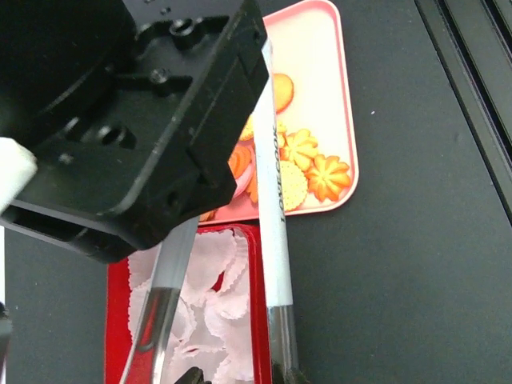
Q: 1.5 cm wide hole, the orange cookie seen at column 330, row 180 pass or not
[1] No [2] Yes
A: 1
